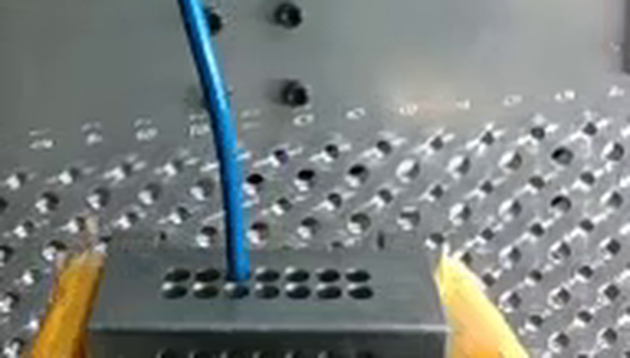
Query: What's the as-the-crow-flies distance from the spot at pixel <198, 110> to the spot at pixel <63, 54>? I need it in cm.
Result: 5.4 centimeters
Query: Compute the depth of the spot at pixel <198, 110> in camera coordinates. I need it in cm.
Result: 36.9 centimeters
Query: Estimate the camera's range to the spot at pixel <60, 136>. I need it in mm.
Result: 366 millimeters
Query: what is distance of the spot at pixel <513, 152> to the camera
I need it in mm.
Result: 392 millimeters
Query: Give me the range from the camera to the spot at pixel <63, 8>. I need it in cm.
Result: 35.2 centimeters
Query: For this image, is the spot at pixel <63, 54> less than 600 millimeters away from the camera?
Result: yes
